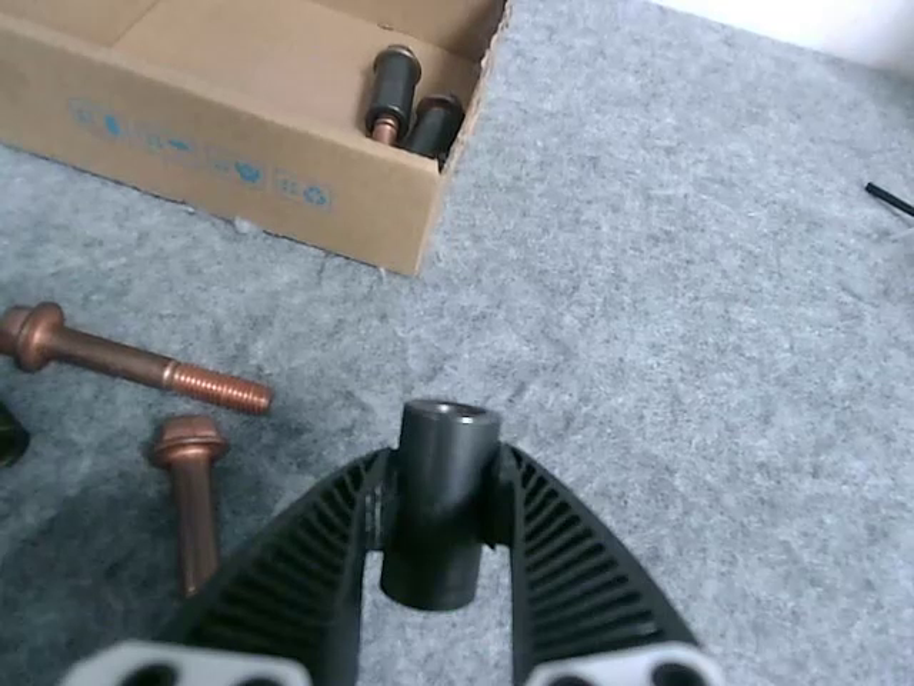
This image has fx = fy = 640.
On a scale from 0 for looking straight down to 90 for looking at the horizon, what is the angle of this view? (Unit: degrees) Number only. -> 36
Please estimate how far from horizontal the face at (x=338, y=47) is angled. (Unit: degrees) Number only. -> 0
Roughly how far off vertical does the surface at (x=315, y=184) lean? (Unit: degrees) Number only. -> 1
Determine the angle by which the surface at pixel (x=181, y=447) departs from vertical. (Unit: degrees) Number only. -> 64
